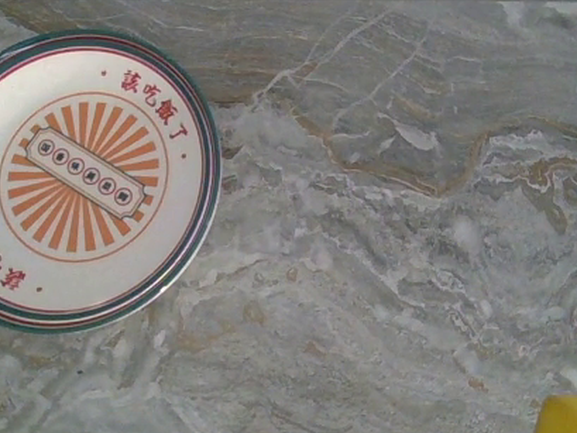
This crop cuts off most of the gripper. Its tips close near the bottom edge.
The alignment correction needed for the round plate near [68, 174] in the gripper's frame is 0.120 m to the left and 0.053 m down.
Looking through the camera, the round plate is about 0.353 m away.
